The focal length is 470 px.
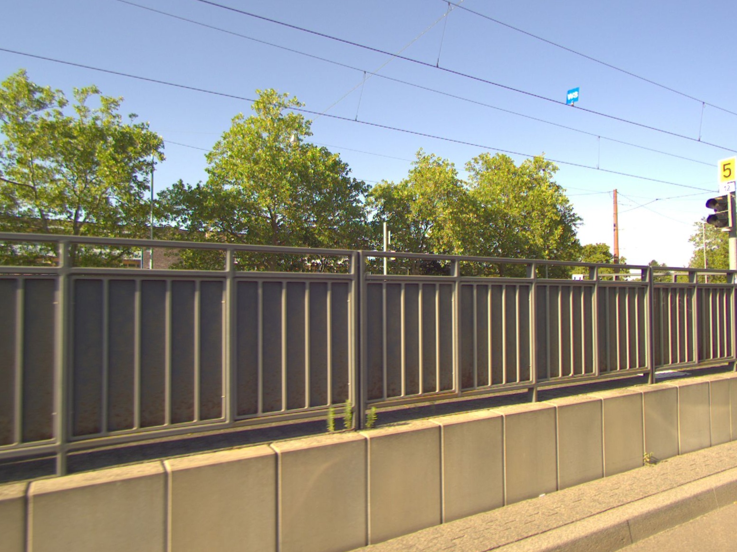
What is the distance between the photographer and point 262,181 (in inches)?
1023

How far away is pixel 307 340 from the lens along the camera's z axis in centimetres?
251

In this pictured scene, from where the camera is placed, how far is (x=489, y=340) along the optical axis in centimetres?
317

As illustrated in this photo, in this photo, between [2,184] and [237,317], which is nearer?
[237,317]

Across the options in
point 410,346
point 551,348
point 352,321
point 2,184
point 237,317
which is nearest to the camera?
point 237,317

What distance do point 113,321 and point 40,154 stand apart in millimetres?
26605

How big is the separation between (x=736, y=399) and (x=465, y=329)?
3.34m

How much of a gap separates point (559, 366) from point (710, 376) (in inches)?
73.3

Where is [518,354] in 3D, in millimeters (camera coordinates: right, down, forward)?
(1032, 524, 3309)

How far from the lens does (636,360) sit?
4.04 m

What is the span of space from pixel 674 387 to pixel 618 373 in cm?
41

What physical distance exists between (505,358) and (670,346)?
6.71 ft

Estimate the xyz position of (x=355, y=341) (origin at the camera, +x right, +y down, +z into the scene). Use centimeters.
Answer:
(-7, 35, 260)

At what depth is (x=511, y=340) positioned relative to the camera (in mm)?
3248

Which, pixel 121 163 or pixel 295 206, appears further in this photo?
pixel 295 206

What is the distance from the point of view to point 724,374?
14.9 ft

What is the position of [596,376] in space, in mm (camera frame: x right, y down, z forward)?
(1872, 802, 3994)

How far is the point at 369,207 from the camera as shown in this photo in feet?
128

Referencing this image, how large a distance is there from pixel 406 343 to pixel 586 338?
172 centimetres

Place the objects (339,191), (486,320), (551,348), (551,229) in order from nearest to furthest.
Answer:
(486,320) → (551,348) → (339,191) → (551,229)

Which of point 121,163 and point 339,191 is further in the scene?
point 339,191

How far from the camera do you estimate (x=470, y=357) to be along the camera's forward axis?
310 centimetres

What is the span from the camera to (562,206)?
134 ft
